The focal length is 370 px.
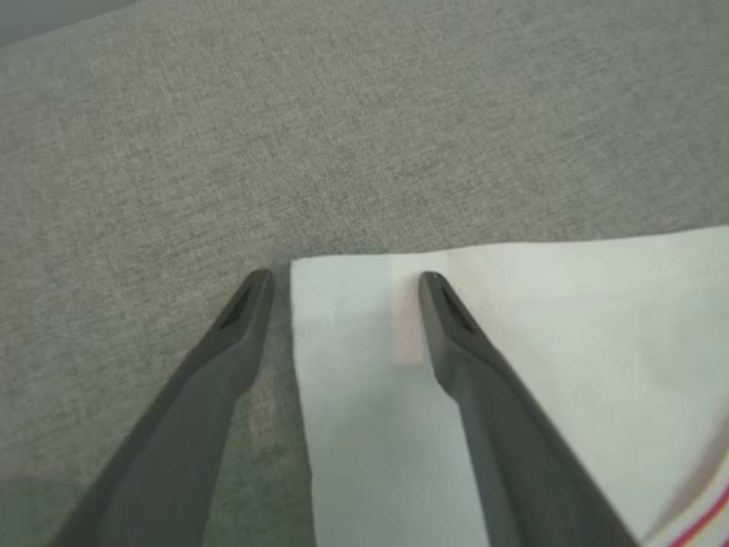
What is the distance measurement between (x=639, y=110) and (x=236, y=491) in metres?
0.176

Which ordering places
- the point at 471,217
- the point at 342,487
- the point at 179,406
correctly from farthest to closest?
the point at 471,217 > the point at 342,487 > the point at 179,406

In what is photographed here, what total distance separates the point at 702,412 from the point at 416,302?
3.42 inches

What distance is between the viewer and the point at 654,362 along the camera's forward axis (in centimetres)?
11.0

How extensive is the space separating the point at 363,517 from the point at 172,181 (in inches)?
4.10

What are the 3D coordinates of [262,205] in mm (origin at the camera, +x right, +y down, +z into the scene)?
(-30, -20, 105)

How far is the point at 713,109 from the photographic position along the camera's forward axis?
138 mm

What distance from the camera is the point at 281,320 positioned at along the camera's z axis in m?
0.099

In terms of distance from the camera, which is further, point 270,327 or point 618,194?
point 618,194

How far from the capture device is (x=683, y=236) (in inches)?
4.81

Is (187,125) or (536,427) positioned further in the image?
(187,125)

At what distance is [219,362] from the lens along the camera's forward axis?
74 mm

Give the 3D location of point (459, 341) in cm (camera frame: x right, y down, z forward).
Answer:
(2.0, 1.4, 8.1)

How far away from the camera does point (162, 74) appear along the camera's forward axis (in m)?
0.111

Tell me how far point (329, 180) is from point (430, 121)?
39 millimetres

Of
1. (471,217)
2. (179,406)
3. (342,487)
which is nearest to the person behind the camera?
(179,406)

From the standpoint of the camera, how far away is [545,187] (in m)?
0.120

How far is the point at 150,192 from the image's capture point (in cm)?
10.1

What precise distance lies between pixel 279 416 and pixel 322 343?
0.070 feet

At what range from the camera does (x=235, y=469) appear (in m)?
0.091

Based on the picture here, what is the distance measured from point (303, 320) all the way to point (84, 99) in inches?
3.88

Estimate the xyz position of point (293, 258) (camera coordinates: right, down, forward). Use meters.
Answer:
(-0.020, -0.004, 0.103)

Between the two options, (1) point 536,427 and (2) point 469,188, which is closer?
(1) point 536,427
